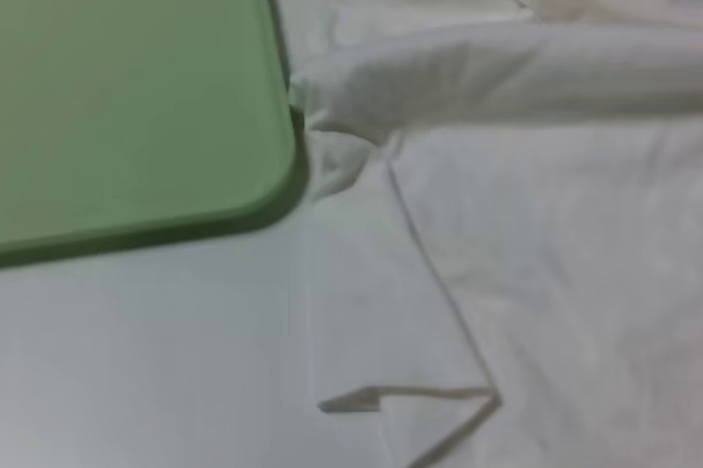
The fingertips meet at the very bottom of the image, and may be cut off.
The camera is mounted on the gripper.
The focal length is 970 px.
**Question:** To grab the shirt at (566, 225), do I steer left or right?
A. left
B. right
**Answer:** B

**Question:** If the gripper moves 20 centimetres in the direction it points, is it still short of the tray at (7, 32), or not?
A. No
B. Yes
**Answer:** B

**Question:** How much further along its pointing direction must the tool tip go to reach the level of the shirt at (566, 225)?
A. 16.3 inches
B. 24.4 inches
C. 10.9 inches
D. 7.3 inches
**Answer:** C

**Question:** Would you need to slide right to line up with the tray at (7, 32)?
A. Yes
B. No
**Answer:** B

